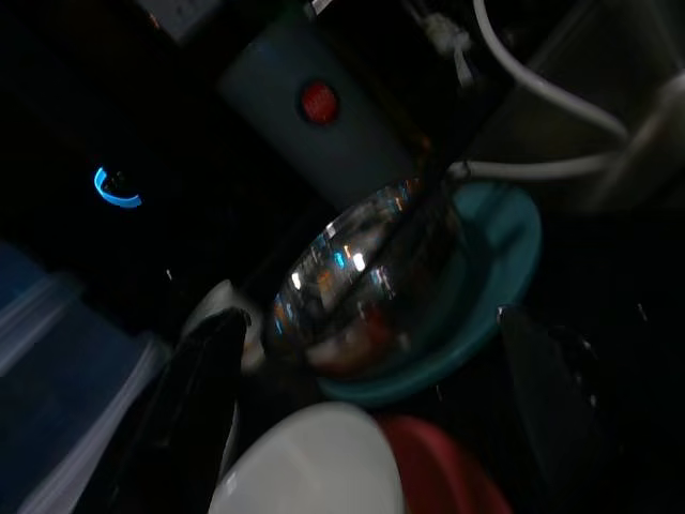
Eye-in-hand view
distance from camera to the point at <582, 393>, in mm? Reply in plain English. It's roughly 71 mm from the lens.
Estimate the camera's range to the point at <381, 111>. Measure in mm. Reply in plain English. Depth: 500 mm.
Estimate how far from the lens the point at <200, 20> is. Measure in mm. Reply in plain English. Roughly 466 mm from the viewpoint.
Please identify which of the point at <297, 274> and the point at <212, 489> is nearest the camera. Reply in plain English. The point at <212, 489> is closest.
